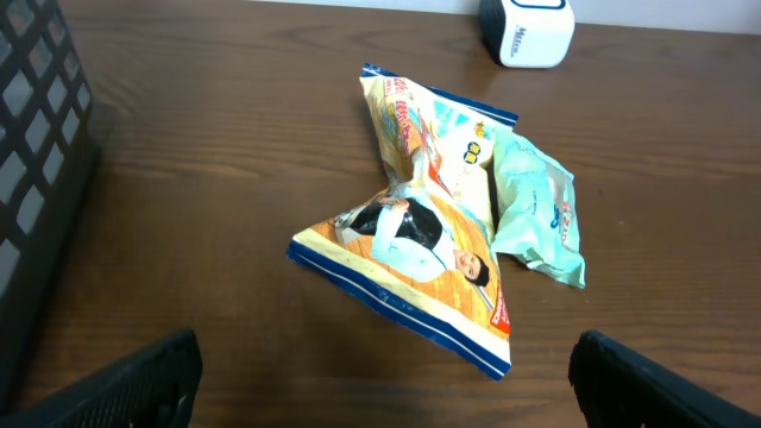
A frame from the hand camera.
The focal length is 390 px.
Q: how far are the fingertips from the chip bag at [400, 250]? ~10.3 cm
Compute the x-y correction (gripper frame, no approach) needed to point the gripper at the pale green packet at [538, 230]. 9.9 cm right / 4.5 cm down
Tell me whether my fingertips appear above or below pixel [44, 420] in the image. above
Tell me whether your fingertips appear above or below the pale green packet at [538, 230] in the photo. below
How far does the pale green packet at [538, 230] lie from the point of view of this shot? ~24.5 cm
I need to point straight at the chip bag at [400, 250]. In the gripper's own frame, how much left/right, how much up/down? 0.9 cm right / 3.0 cm down
